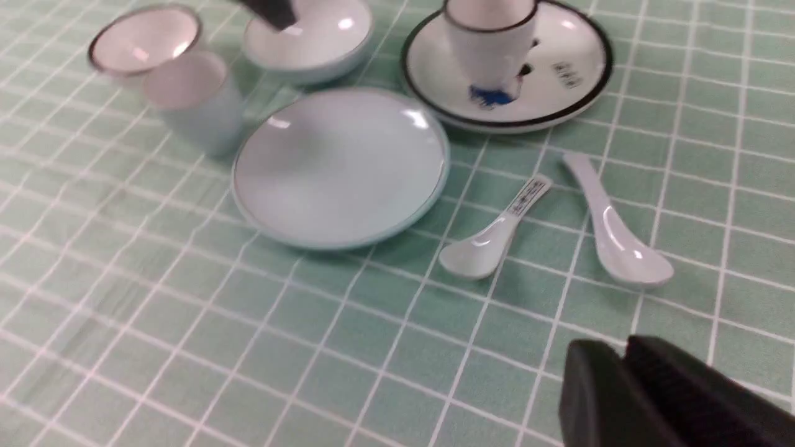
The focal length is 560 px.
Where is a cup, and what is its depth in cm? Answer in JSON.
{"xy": [191, 92], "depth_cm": 47.6}
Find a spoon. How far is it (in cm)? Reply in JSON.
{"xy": [636, 266], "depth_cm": 39.8}
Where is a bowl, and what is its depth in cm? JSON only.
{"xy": [310, 53], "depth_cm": 56.4}
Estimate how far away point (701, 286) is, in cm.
39.2
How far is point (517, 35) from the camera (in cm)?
44.1
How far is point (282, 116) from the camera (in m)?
0.50
